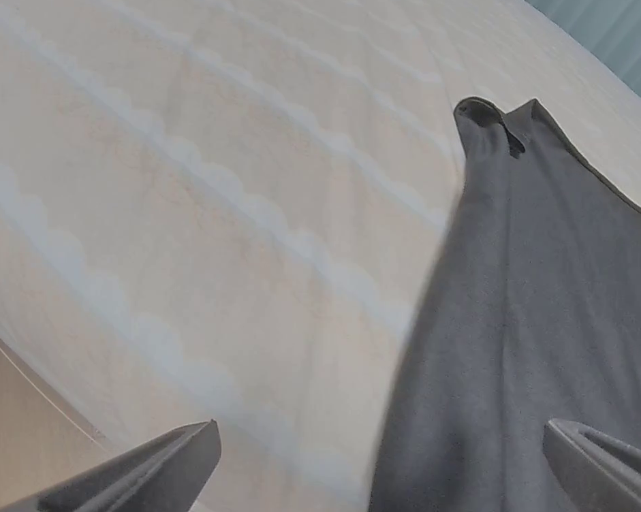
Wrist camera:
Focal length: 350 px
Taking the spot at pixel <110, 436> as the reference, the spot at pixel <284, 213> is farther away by 5 cm.
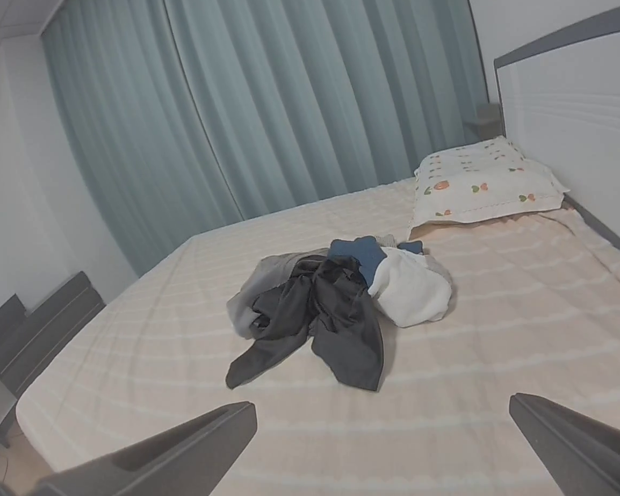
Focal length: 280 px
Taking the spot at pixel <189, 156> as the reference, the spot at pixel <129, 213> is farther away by 48 cm.
